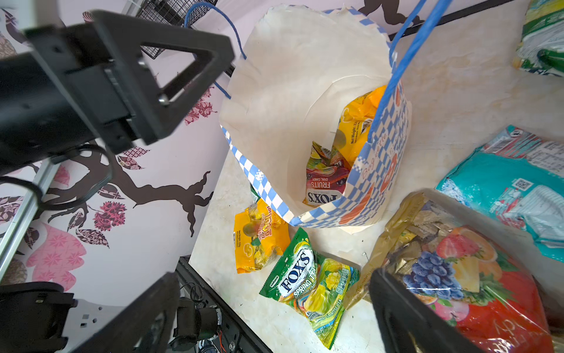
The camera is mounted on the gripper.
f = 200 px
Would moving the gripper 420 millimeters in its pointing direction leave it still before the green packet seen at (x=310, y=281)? no
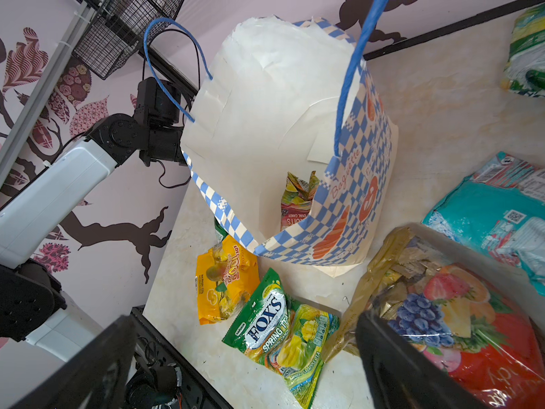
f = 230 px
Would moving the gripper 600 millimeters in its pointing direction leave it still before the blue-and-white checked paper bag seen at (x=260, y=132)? no
